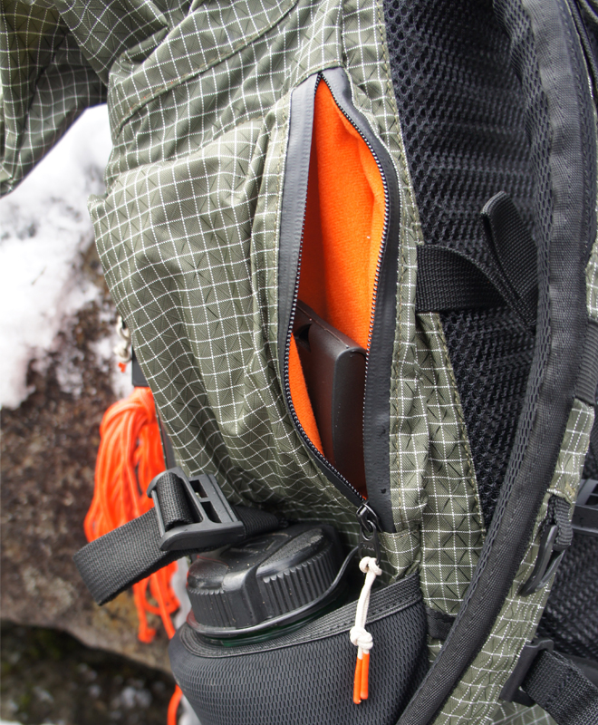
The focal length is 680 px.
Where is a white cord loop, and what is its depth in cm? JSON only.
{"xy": [360, 629], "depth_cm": 25.7}
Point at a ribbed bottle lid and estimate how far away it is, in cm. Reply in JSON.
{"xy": [263, 576], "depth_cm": 27.3}
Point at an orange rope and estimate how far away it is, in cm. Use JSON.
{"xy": [129, 493], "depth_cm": 38.6}
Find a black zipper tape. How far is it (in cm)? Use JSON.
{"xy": [383, 289], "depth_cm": 25.7}
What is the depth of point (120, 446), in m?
0.379
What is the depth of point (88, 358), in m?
0.427
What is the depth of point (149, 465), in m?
0.386
